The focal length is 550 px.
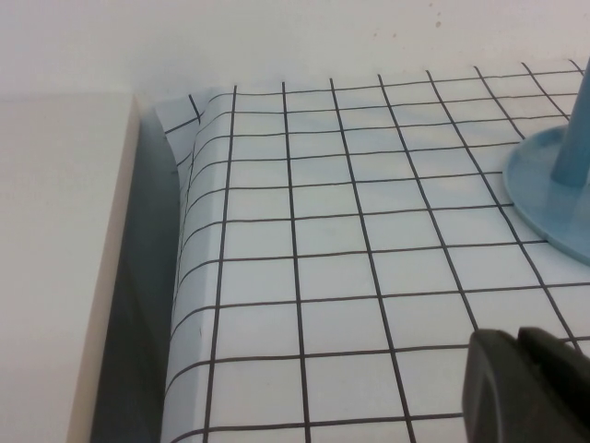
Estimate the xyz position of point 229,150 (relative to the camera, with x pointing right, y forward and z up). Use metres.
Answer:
(-0.054, 0.479, 0.068)

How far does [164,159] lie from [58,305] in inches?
11.27

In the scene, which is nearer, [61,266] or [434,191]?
[61,266]

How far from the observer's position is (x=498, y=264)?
35.4 centimetres

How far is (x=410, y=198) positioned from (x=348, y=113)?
5.66 inches

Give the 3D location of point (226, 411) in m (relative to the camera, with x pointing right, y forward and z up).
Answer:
(-0.033, 0.283, -0.092)

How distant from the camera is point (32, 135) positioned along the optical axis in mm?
511

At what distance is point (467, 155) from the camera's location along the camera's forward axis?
45.5 cm

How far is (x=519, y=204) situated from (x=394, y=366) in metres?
0.169

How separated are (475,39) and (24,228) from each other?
0.455 m

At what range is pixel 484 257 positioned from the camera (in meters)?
0.359

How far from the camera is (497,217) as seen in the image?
39.1cm

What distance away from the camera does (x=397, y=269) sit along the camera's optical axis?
35.6 centimetres

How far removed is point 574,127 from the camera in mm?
393

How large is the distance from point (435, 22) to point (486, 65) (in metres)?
0.074

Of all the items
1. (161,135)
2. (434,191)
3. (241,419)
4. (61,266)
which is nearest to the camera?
(241,419)

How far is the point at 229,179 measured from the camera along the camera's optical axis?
0.444 m

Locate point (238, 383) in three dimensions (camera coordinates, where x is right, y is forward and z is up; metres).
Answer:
(-0.028, 0.296, -0.082)

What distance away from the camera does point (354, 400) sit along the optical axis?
0.935ft

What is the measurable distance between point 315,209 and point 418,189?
0.266 feet

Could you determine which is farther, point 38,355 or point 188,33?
point 188,33

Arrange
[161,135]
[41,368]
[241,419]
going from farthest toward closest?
[161,135]
[41,368]
[241,419]

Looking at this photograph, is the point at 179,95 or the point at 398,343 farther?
the point at 179,95
